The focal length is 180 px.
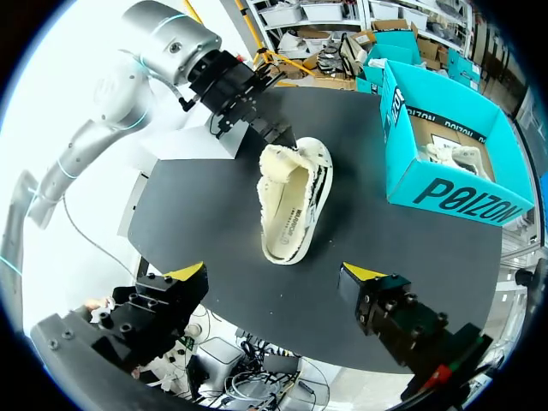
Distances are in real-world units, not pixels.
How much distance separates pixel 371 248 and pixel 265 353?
94.5 centimetres

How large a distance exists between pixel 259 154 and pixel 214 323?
1236 millimetres

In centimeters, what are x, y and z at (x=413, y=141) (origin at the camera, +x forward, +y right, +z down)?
(17.4, 18.3, -8.2)

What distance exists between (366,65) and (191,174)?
133.1 centimetres

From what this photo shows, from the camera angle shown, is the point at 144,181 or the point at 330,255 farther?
the point at 144,181

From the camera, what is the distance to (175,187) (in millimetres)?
505

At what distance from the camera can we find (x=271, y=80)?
0.211m

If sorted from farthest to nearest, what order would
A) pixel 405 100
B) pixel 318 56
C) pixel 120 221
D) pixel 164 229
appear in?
pixel 318 56
pixel 120 221
pixel 164 229
pixel 405 100

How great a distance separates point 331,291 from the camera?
0.286 metres

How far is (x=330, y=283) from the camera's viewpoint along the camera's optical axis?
11.51 inches

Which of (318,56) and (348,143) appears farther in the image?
(318,56)

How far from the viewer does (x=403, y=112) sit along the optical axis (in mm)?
195

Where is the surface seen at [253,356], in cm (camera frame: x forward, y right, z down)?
(78.7, -12.9, 91.5)

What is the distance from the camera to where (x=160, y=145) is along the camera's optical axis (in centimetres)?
47.3

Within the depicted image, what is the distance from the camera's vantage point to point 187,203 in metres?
0.465

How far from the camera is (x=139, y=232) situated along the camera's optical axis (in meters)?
0.509

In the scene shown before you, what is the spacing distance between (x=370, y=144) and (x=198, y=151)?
0.454 meters

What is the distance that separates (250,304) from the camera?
0.321m

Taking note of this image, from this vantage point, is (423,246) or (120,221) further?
(120,221)

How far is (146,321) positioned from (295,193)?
0.318 m

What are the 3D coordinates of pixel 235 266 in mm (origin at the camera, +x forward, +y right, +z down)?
(359, -84, 132)

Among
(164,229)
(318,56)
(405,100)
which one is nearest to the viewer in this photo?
(405,100)

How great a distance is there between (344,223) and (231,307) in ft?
0.945
